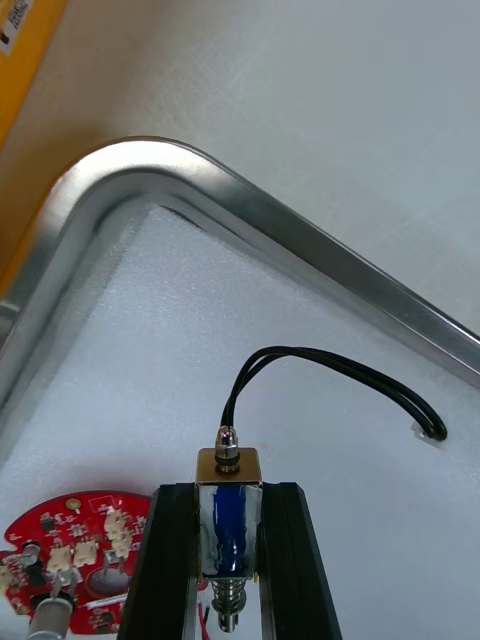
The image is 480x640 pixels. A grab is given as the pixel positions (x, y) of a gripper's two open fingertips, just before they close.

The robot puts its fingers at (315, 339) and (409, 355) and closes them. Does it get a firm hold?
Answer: No

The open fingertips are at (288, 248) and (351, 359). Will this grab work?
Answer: No

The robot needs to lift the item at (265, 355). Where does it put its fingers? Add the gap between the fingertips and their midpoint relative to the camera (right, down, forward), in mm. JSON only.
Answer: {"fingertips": [[218, 308], [282, 417]], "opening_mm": 55, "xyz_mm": [9, 23, 163]}

